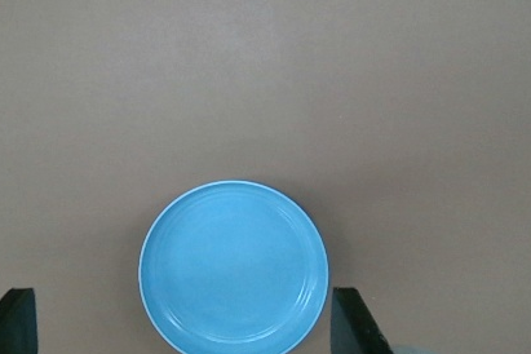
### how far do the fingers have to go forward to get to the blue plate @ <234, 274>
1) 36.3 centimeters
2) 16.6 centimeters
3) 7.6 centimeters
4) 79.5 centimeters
1

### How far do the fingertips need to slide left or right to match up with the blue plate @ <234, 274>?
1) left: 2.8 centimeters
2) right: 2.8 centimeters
2

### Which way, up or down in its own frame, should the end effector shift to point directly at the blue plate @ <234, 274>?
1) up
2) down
2

